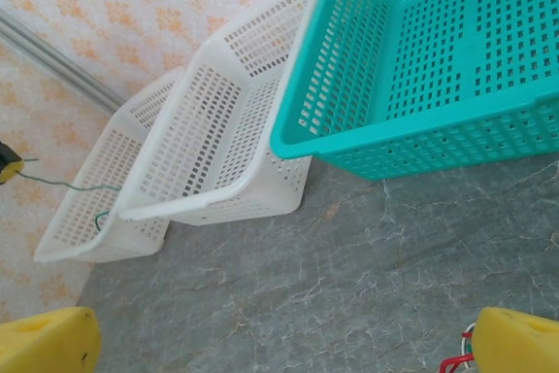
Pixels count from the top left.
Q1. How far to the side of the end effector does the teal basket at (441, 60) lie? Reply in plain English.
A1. Lining my fingers up with the teal basket at (441, 60) takes a sideways move of 16.5 centimetres right.

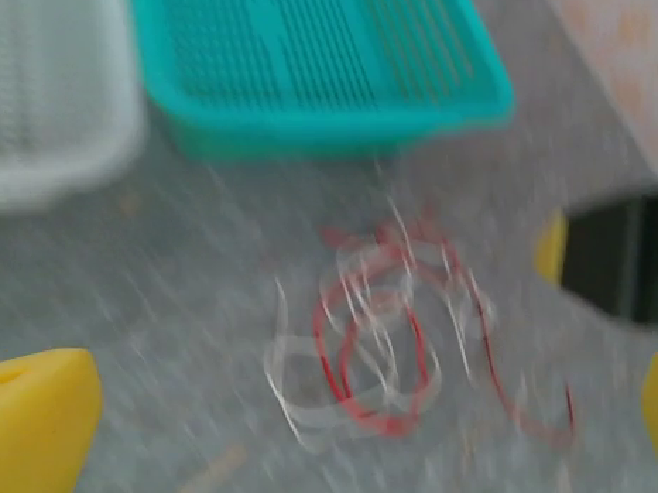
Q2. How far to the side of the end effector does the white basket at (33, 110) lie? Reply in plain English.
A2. Lining my fingers up with the white basket at (33, 110) takes a sideways move of 21.7 centimetres left.

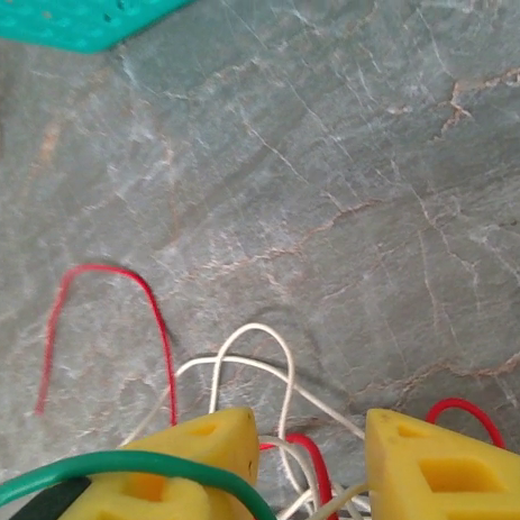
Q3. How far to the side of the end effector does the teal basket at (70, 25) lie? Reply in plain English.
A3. Lining my fingers up with the teal basket at (70, 25) takes a sideways move of 9.0 centimetres left.

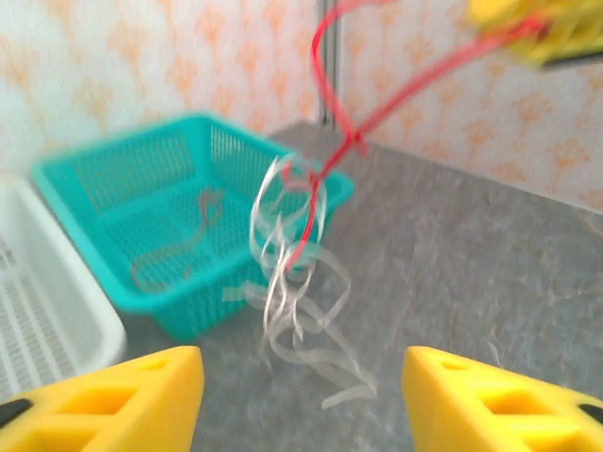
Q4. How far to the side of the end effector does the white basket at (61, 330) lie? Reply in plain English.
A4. Lining my fingers up with the white basket at (61, 330) takes a sideways move of 24.9 centimetres left.

